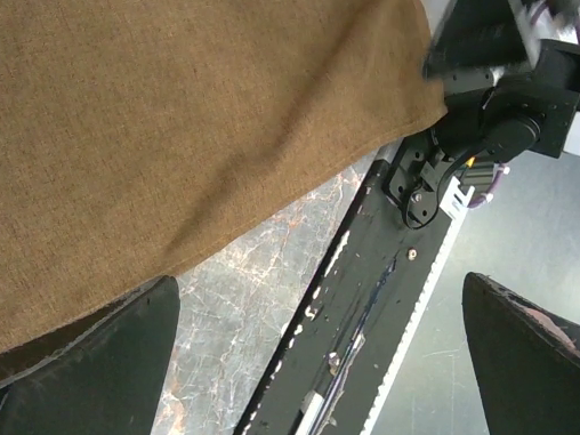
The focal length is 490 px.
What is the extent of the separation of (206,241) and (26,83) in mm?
146

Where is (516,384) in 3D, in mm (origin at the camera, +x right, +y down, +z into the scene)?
(49, 36, 102)

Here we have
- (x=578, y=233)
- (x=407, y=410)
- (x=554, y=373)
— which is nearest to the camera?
(x=554, y=373)

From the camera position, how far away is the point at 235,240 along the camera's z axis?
1.224ft

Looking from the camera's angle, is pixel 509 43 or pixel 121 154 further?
pixel 121 154

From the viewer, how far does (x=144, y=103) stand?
1.093 ft

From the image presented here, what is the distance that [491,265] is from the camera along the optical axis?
0.552m

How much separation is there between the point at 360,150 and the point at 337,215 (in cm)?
6.2

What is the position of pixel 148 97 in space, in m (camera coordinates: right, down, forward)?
(-0.093, -0.079, 0.334)

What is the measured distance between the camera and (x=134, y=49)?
0.328m

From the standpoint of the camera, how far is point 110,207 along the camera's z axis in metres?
0.322

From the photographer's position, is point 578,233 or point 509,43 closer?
point 509,43

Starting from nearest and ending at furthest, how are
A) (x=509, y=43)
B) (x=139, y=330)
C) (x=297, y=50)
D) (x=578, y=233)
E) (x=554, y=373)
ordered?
(x=554, y=373) → (x=139, y=330) → (x=509, y=43) → (x=297, y=50) → (x=578, y=233)

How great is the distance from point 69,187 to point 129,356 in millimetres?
226

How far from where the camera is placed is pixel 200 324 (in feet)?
1.174

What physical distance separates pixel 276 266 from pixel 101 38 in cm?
20.0

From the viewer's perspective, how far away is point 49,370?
0.082m

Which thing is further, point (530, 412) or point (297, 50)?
point (297, 50)

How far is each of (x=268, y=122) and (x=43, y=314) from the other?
0.665 feet

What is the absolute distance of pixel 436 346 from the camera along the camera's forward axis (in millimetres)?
497

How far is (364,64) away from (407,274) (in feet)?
0.652

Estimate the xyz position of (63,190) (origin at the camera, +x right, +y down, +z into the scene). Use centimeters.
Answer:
(-13.6, -1.7, 30.7)

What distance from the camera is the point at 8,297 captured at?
0.963 feet
